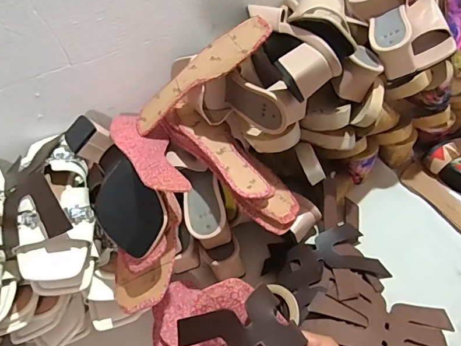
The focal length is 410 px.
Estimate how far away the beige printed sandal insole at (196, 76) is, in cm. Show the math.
Endpoints: (137, 122), (266, 21)
Physical size ≈ 23.0 cm
Size in pixels = √((266 - 137)² + (122 - 21)²) = 164 px
Distance = focal length · physical size / size in pixels = 410 · 23.0 / 164 = 57.5 cm
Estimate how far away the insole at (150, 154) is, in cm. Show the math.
Endpoints: (121, 115), (180, 193)
Physical size ≈ 13.3 cm
Size in pixels = √((180 - 121)² + (193 - 115)²) = 98 px
Distance = focal length · physical size / size in pixels = 410 · 13.3 / 98 = 55.6 cm
